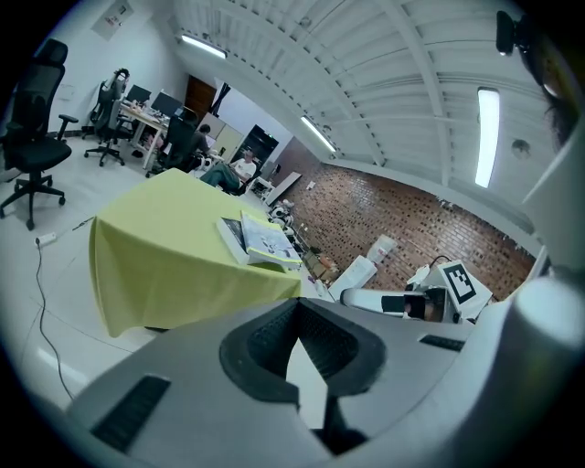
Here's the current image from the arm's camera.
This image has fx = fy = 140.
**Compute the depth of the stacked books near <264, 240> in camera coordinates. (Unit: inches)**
17.6 inches

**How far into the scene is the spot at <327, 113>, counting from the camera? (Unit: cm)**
259.9 centimeters

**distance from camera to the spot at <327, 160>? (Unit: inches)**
172.5 inches

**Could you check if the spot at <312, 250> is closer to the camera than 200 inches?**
yes

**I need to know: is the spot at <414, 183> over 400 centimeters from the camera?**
no

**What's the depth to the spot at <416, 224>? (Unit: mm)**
1872 millimeters

